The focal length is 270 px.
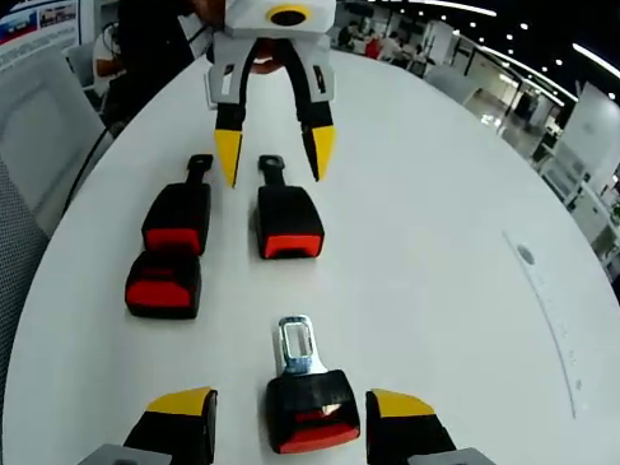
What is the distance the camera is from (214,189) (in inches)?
10.65

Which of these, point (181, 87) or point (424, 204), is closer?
point (424, 204)

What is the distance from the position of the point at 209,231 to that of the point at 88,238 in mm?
124

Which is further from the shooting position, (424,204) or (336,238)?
(424,204)

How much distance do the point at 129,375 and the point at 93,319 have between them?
2.20 inches

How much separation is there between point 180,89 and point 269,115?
24.8 cm

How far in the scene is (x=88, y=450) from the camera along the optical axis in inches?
3.24

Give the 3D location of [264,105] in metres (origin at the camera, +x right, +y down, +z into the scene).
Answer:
(-0.080, -0.242, 0.465)

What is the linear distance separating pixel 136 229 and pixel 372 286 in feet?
0.721

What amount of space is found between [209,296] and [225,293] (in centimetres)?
1.3

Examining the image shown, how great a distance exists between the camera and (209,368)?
0.150m

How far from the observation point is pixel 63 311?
0.462 ft

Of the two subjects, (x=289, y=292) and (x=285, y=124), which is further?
(x=285, y=124)

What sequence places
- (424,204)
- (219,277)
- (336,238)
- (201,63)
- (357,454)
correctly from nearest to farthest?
(357,454), (219,277), (336,238), (424,204), (201,63)

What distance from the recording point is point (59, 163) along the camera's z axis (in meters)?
0.247

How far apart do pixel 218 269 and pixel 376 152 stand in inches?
12.33

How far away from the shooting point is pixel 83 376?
11.6 cm

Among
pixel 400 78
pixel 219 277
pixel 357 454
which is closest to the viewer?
pixel 357 454

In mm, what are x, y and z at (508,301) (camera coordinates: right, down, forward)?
(243, 74, 254)

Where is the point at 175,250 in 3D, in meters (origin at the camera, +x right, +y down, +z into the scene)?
(-0.102, 0.012, 0.188)

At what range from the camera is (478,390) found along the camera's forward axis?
17.2cm

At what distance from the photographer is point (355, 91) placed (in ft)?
2.194

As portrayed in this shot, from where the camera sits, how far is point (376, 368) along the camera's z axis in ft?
0.573
